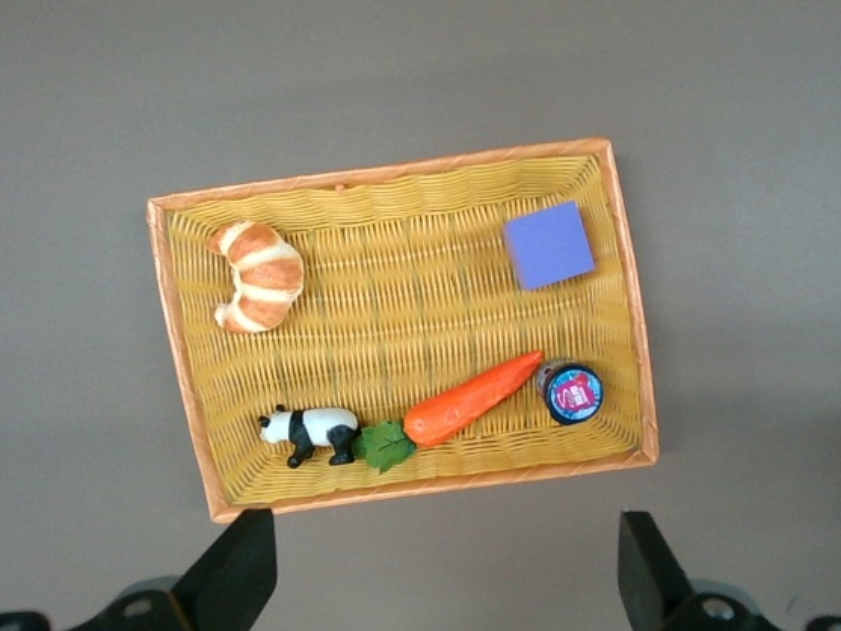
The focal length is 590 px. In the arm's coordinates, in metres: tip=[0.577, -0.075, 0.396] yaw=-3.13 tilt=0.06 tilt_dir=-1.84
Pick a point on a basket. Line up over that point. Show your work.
Basket: at (412, 304)
Going straight down, the gripper lands at: (467, 377)
Offset right in the picture ≈ -0.050 m
Offset up in the picture ≈ 0.070 m
Picture right, in the arm's axes = (cos(yaw), sin(yaw)) = (cos(-3.13), sin(-3.13)) = (-1.000, -0.012)
Picture up, in the arm's axes = (-sin(yaw), cos(yaw)) = (0.012, -1.000)
Move = offset right × picture right + offset up × picture up = -0.050 × (-1.000, -0.012) + 0.070 × (0.012, -1.000) = (0.051, -0.069) m
New position = tip + move = (0.577, -0.075) + (0.051, -0.069) = (0.628, -0.144) m
Length of the move = √(0.051² + (-0.069)²) = 0.086 m
Lined up before the move (within 0.02 m)? 0.086 ≥ 0.02, so no
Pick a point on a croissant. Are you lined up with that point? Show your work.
Croissant: at (269, 266)
Going straight down, the gripper lands at: (467, 377)
Offset right in the picture ≈ -0.167 m
Offset up in the picture ≈ 0.104 m
Picture right, in the arm's axes = (cos(yaw), sin(yaw)) = (cos(-3.13), sin(-3.13)) = (-1.000, -0.012)
Picture up, in the arm's axes = (-sin(yaw), cos(yaw)) = (0.012, -1.000)
Move = offset right × picture right + offset up × picture up = -0.167 × (-1.000, -0.012) + 0.104 × (0.012, -1.000) = (0.168, -0.102) m
New position = tip + move = (0.577, -0.075) + (0.168, -0.102) = (0.745, -0.177) m
Length of the move = √(0.168² + (-0.102)²) = 0.197 m
Lined up (within 0.02 m)? 0.197 ≥ 0.02, so no
